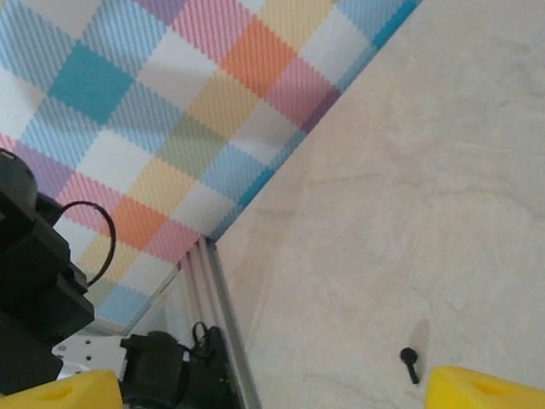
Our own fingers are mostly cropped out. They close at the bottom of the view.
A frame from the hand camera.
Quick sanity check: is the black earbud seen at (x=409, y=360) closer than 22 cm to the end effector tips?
no
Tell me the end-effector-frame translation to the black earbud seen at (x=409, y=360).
right 12.7 cm, down 20.8 cm, forward 23.1 cm
